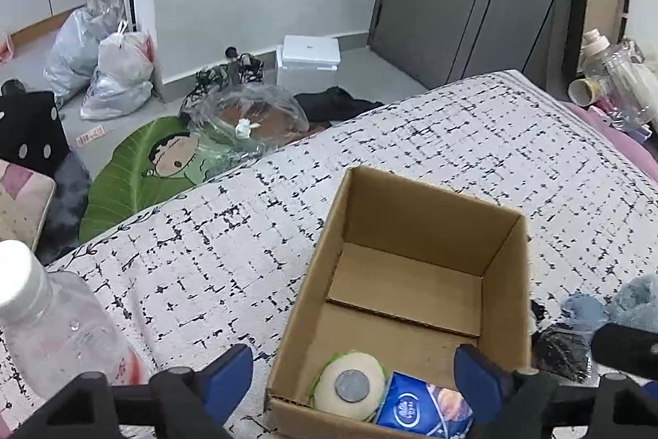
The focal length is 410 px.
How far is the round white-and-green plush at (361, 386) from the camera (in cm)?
29.4
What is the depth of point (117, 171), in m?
0.96
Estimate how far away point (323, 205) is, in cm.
40.6
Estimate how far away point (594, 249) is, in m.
0.43
